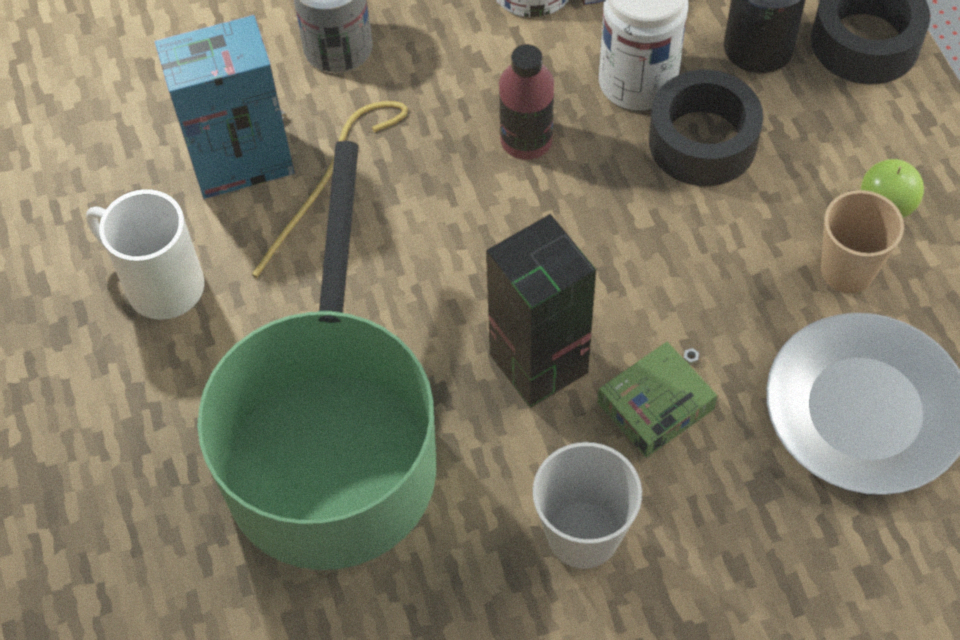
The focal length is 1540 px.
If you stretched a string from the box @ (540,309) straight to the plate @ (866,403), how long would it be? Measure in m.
0.35
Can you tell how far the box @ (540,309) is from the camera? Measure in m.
1.28
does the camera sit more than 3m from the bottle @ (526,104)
no
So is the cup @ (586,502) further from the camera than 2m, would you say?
no
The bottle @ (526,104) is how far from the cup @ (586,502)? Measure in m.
0.39
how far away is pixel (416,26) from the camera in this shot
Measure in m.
1.66
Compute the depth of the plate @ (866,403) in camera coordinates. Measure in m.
1.42
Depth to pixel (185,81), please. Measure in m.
1.41
